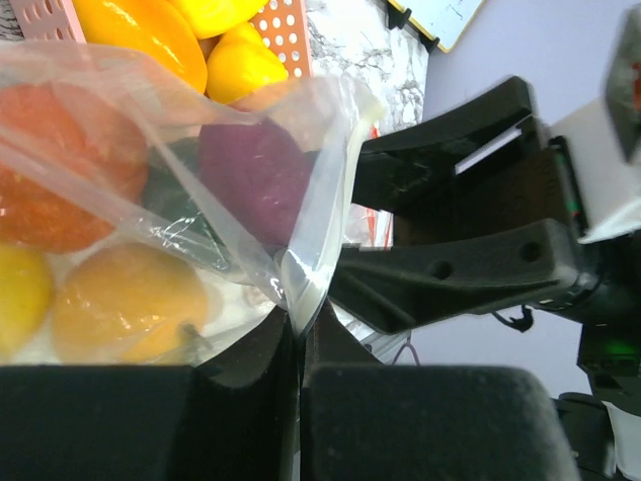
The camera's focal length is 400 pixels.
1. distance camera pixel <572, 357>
It's 29.3 inches away.
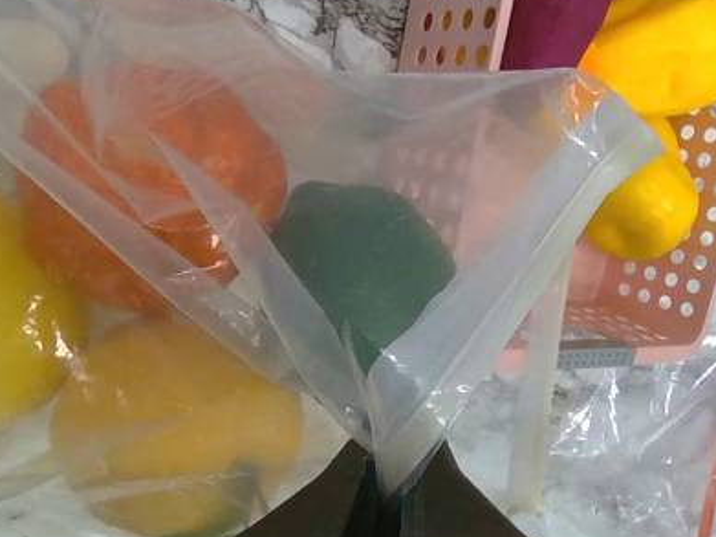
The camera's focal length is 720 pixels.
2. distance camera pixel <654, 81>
It's 14.7 inches away.
